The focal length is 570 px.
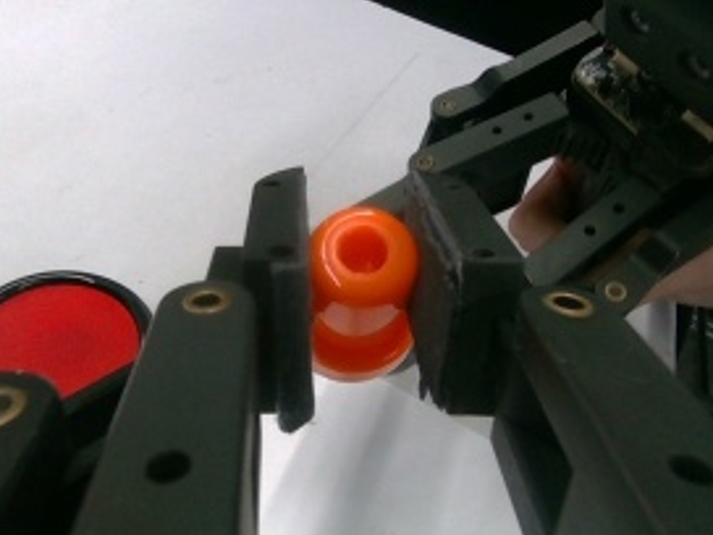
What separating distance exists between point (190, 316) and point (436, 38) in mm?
441

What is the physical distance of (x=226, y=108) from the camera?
32.5 centimetres

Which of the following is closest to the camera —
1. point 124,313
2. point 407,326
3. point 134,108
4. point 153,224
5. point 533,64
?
point 407,326

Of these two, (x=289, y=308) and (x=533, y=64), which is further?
(x=533, y=64)

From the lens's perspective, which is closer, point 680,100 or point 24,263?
point 680,100

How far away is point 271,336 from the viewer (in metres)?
0.079

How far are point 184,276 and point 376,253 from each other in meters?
0.157

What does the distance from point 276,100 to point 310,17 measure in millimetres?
125

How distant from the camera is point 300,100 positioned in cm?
34.9

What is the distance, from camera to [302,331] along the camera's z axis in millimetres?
79

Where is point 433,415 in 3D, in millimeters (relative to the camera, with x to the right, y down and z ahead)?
(29, 57, 222)

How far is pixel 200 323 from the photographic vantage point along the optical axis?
0.067 metres

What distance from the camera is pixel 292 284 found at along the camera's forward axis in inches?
2.99

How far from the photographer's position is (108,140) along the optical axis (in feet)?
0.921

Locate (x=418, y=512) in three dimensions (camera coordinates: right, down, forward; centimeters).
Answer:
(2.1, 8.3, 19.4)

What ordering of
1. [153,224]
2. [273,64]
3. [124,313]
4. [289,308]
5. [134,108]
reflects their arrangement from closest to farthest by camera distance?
1. [289,308]
2. [124,313]
3. [153,224]
4. [134,108]
5. [273,64]

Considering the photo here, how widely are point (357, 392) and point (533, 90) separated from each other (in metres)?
0.123

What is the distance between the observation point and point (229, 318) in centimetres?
6.9

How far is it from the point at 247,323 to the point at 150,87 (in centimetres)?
29.5

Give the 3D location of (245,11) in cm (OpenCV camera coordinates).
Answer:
(-8.2, -18.7, 41.1)

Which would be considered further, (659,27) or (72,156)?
(72,156)

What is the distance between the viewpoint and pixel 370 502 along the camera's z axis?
0.192m
